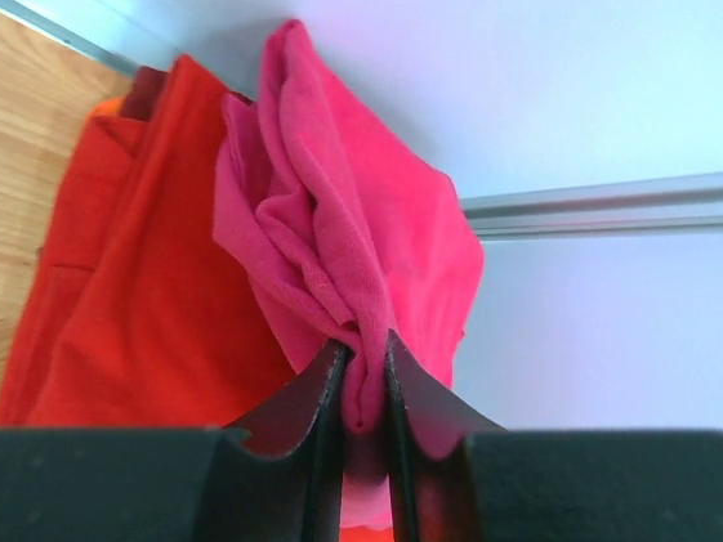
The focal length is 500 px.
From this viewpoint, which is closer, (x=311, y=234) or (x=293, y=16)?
(x=311, y=234)

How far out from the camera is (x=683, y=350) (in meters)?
0.320

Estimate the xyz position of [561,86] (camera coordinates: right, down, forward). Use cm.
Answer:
(10.3, -9.5, 25.5)

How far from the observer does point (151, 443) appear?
3.3 cm

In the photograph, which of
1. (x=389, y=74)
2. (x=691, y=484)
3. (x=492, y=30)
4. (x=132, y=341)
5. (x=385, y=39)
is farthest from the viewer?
(x=389, y=74)

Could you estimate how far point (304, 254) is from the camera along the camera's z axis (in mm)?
147

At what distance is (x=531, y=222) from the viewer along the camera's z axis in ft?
1.314

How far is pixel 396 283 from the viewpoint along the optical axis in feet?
0.748

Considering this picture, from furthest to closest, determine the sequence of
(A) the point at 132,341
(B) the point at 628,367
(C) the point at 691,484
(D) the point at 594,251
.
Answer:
(D) the point at 594,251
(B) the point at 628,367
(A) the point at 132,341
(C) the point at 691,484

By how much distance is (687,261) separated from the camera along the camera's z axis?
331 millimetres

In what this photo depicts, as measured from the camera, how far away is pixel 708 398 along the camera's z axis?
0.306 meters

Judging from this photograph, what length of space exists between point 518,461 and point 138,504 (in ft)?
0.079

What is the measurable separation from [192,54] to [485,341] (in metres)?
0.302

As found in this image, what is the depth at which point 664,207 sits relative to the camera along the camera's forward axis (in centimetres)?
33.5

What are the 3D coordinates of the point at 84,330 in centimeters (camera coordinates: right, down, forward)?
(-10.5, 2.2, 18.9)

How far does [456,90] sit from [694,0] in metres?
0.117

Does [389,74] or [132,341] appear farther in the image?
[389,74]

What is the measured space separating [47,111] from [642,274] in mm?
368

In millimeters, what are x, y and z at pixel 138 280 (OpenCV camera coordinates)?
(-90, 4, 201)

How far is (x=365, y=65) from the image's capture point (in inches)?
10.55

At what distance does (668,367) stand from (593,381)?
49 mm

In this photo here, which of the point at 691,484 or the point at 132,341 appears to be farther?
the point at 132,341

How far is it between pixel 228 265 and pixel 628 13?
0.646 ft
